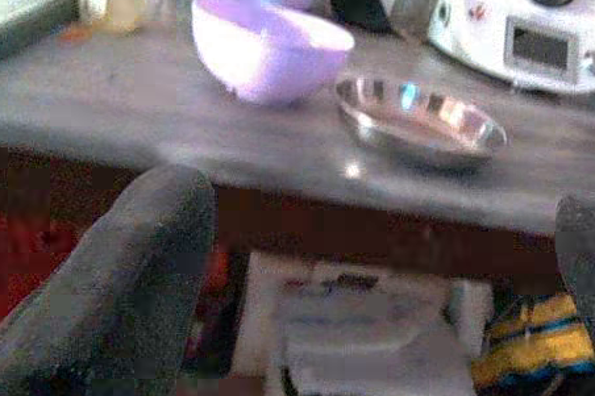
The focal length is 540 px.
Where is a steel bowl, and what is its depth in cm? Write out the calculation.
Location: (428, 128)
Edges: (337, 96), (497, 151)
Size in pixels = √((497 − 337)² + (151 − 96)²) = 169 px
Real size ≈ 14.5 cm
Depth = focal length × real size ÷ size in pixels = 540 × 14.5 ÷ 169 = 46.3 cm
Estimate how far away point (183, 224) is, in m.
0.085
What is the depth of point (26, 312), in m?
0.061
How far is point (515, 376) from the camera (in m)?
0.999
